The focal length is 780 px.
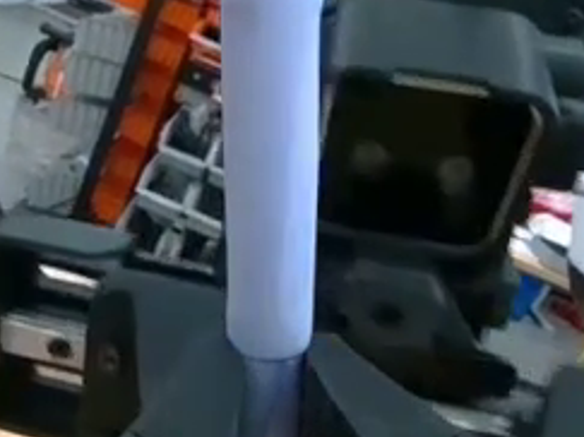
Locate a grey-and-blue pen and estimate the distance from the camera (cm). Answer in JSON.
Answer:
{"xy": [270, 157], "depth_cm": 9.3}

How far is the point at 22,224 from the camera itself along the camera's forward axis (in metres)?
0.18

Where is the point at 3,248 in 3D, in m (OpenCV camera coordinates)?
(-0.065, 0.007, 0.168)

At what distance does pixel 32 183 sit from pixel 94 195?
1.661 feet

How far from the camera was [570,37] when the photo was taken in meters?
0.22

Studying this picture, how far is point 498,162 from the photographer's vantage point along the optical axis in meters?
0.17

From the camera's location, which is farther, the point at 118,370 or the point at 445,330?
the point at 445,330

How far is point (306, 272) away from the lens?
10.0 centimetres

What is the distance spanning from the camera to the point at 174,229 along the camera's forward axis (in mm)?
2224

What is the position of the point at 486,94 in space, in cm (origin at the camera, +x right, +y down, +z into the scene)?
(3.8, -2.5, 16.2)

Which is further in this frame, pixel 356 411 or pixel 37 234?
pixel 37 234

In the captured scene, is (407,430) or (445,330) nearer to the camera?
(407,430)

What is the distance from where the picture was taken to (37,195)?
2851 mm

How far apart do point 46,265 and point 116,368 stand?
0.03 m

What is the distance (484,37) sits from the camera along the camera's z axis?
0.18 m

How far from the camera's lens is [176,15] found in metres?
2.40

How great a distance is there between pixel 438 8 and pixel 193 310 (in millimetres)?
91

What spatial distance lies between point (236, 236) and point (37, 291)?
0.09 m
